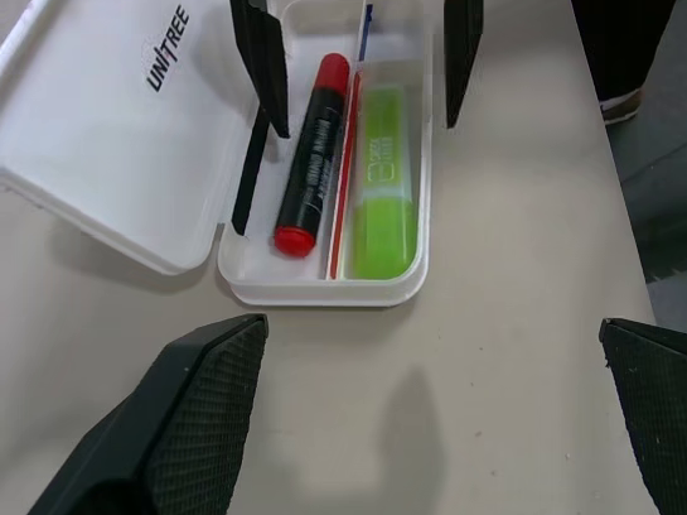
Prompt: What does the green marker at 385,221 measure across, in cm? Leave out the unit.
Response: 2.4

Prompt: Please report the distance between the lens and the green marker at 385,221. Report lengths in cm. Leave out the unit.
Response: 21.5

